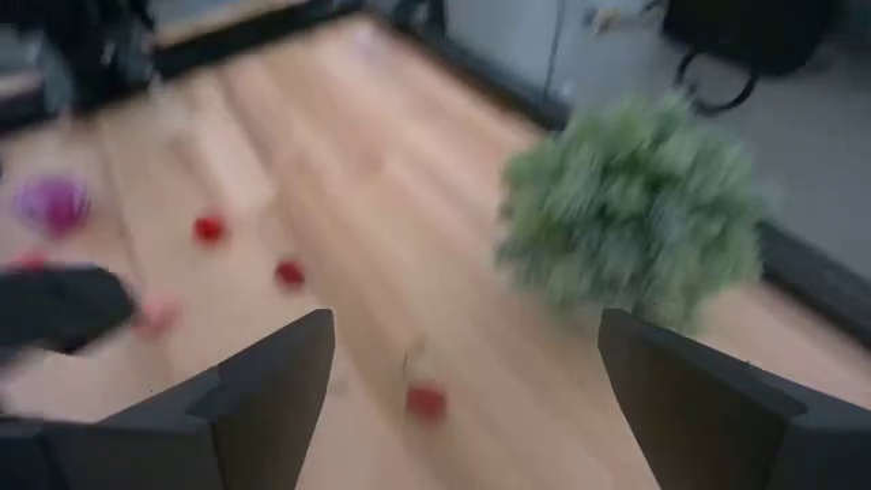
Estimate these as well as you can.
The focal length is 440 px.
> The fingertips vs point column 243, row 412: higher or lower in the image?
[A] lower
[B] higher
B
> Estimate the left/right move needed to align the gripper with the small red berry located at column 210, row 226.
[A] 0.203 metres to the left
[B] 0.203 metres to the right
A
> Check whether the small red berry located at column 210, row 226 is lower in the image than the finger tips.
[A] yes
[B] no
B
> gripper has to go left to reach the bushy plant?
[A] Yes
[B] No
B
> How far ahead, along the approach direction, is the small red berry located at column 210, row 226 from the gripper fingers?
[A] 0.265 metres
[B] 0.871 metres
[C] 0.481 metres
A
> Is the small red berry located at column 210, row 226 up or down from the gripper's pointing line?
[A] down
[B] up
A
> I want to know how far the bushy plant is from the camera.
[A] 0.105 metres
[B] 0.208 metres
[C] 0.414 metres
B
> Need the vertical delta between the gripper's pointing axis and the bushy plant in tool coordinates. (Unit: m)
0.001 metres up
